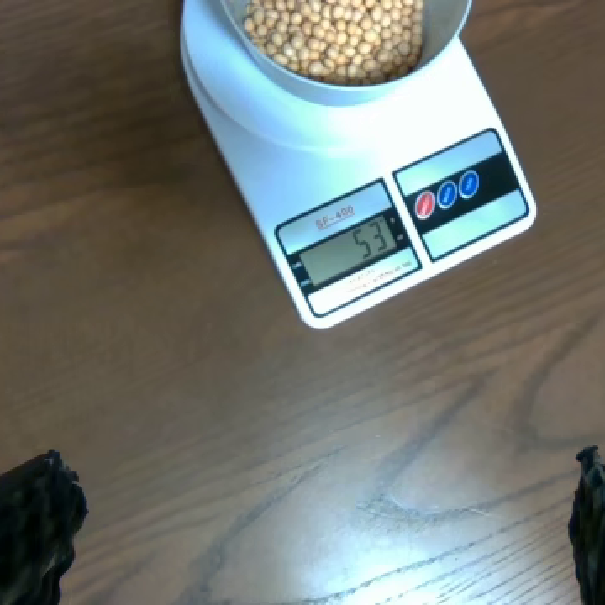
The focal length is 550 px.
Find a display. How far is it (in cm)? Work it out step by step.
Location: (358, 244)
Endpoints: (307, 269), (389, 231)
Size in the image = sqrt((389 - 307)**2 + (269 - 231)**2) = 90 px
Physical size ~ 5.1 cm
Depth = focal length * physical size / size in the image = 550 * 5.1 / 90 = 31.2 cm
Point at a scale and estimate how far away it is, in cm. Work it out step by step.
Location: (382, 182)
Endpoints: (234, 175), (470, 62)
Size in the image = sqrt((470 - 234)**2 + (175 - 62)**2) = 262 px
Physical size ~ 15.0 cm
Depth = focal length * physical size / size in the image = 550 * 15.0 / 262 = 31.5 cm
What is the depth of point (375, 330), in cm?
31.9
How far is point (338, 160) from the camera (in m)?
0.299
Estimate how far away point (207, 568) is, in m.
0.299
